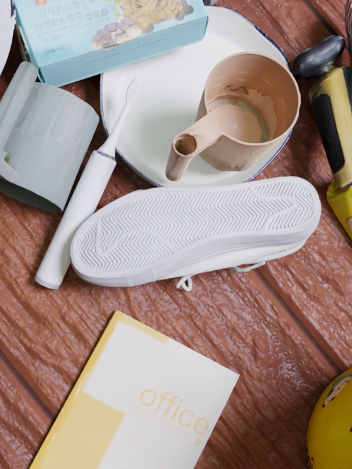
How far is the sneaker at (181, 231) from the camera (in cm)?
59.3
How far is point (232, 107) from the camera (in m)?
0.509
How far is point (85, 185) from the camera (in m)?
0.569
